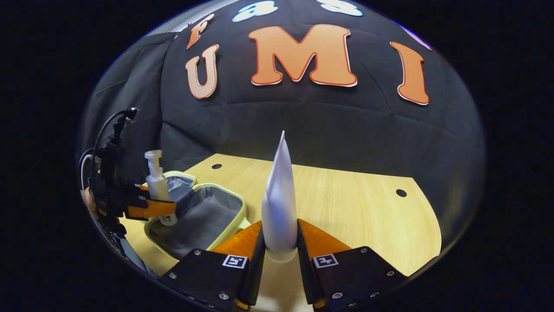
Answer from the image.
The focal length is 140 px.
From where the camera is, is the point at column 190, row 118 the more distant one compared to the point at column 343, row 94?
yes
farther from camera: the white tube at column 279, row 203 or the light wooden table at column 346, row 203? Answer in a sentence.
In this photo, of the white tube at column 279, row 203 and the light wooden table at column 346, row 203, the more distant one is the light wooden table.
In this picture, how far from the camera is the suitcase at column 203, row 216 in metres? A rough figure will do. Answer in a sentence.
The suitcase at column 203, row 216 is at a depth of 0.33 m.
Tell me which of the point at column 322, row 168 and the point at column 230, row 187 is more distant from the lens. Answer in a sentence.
Of the point at column 322, row 168 and the point at column 230, row 187, the one with the larger depth is the point at column 322, row 168.
